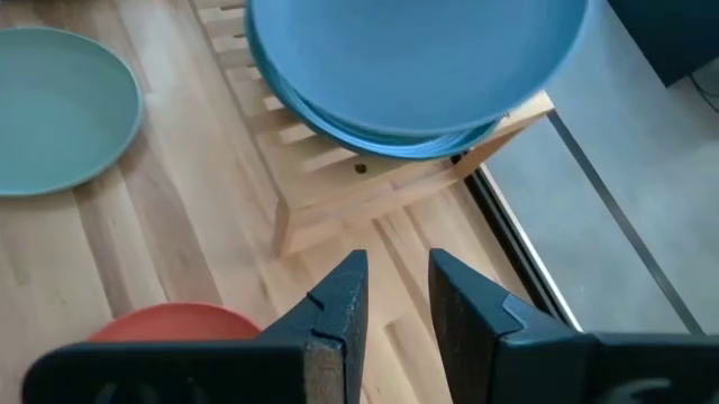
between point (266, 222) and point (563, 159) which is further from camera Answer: Point (563, 159).
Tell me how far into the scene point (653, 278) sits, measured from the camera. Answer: Around 163 cm.
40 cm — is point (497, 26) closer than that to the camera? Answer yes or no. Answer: Yes.
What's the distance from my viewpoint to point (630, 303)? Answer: Around 155 cm.
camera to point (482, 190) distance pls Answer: Around 46 cm.
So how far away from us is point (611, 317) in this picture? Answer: Around 150 cm.
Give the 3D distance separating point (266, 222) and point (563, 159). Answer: Around 172 cm.
